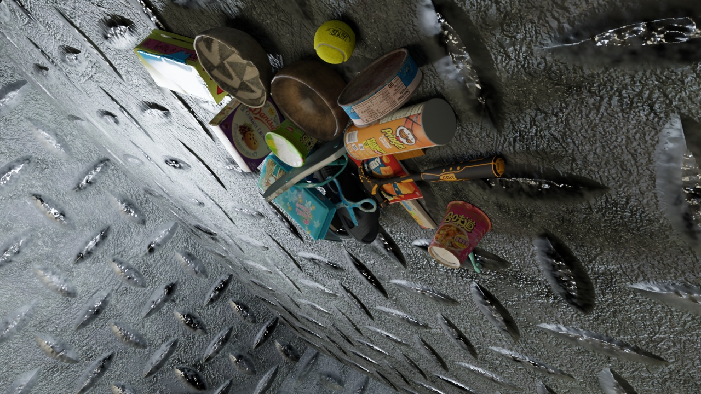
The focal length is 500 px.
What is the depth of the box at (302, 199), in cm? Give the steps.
Edge pixels: (262, 166), (329, 226)
Actual size parallel to the image plane ≈ 21.0 cm
Size in pixels = √((329 - 262)² + (226 - 166)²) = 90 px
Depth = focal length × actual size / size in pixels = 500 × 21.0 / 90 = 116.7 cm
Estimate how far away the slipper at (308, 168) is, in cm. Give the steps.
Edge pixels: (262, 195), (344, 143)
Actual size parallel to the image plane ≈ 20.3 cm
Size in pixels = √((344 - 262)² + (195 - 143)²) = 97 px
Depth = focal length × actual size / size in pixels = 500 × 20.3 / 97 = 104.6 cm
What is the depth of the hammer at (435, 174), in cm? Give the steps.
Edge pixels: (361, 180), (505, 170)
Actual size parallel to the image plane ≈ 26.6 cm
Size in pixels = √((505 - 361)² + (180 - 170)²) = 144 px
Depth = focal length × actual size / size in pixels = 500 × 26.6 / 144 = 92.4 cm
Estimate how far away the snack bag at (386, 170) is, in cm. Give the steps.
Edge pixels: (350, 157), (422, 197)
Actual size parallel to the image plane ≈ 17.1 cm
Size in pixels = √((422 - 350)² + (197 - 157)²) = 82 px
Depth = focal length × actual size / size in pixels = 500 × 17.1 / 82 = 104.3 cm
